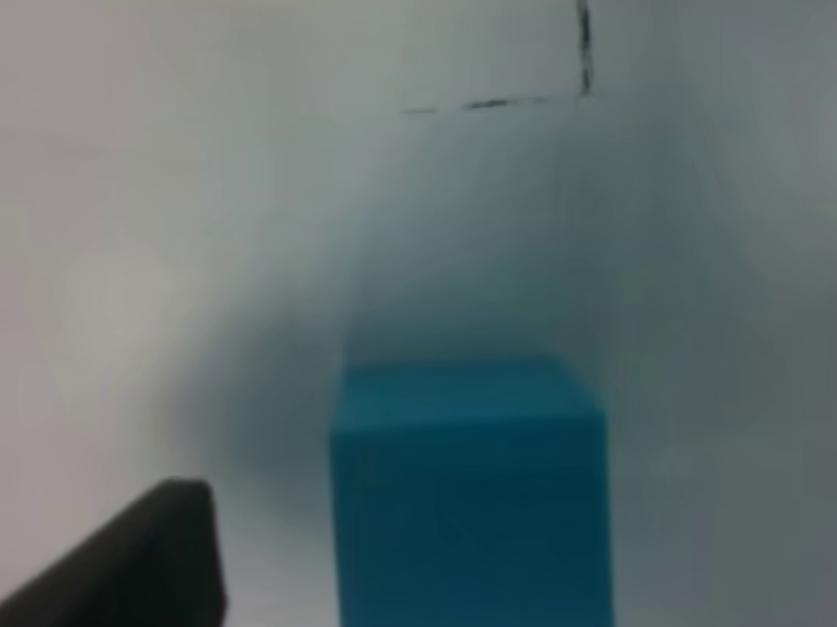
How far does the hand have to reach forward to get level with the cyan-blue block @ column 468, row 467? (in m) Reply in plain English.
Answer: In the gripper's forward direction, the gap from the tips to the cyan-blue block @ column 468, row 467 measures 0.008 metres.
